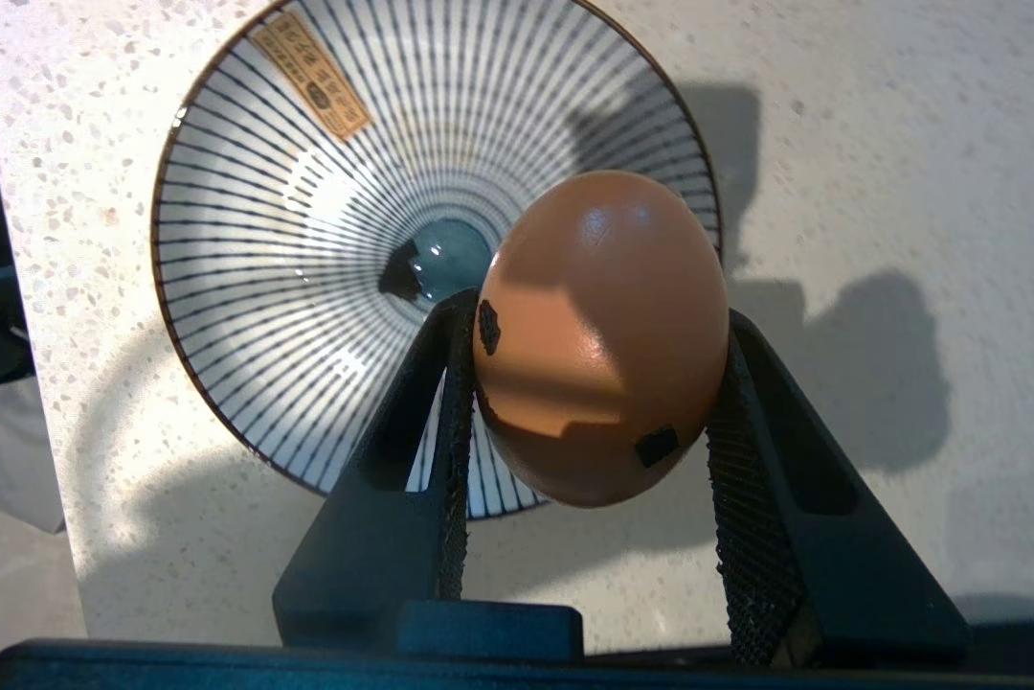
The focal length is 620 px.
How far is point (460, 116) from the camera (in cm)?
20.8
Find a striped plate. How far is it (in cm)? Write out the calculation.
Location: (386, 116)
Edge pixels: (169, 332), (630, 37)
Apparent span = √((630 − 169)² + (332 − 37)²) = 547 px
Real span ≈ 17.0 cm
Depth = focal length × real span ÷ apparent span = 620 × 17.0 ÷ 547 = 19.3 cm
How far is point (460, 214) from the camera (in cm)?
21.9
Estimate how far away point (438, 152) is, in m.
0.21
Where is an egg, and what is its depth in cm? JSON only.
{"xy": [602, 303], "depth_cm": 8.5}
